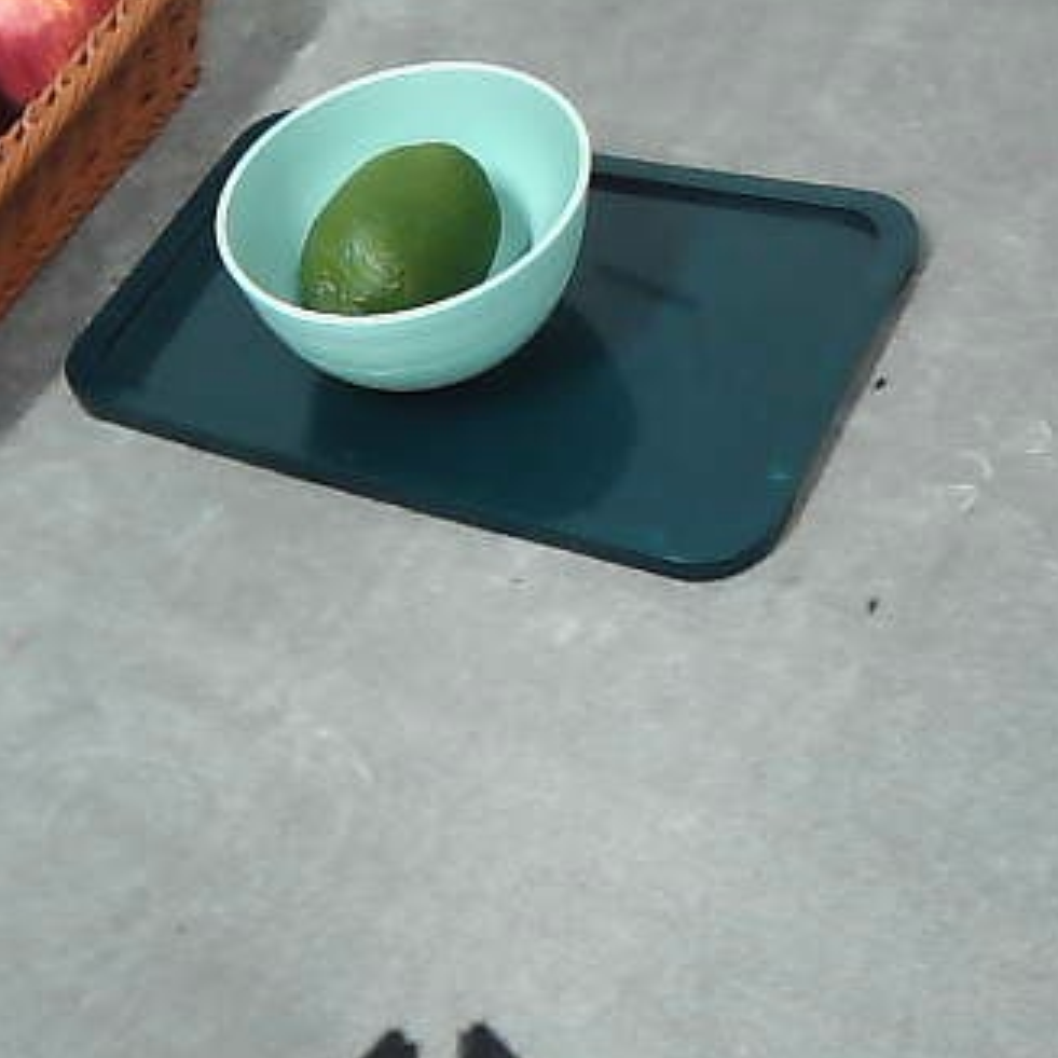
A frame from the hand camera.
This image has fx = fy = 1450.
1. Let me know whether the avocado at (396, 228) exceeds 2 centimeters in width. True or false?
True
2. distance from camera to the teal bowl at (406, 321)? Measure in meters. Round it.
Maybe 0.42 meters.
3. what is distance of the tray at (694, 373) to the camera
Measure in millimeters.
466 millimeters.
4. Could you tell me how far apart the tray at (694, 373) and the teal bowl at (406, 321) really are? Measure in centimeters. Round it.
Best guess: 10 centimeters.
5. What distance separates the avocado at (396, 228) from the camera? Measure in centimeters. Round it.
I'd estimate 45 centimeters.
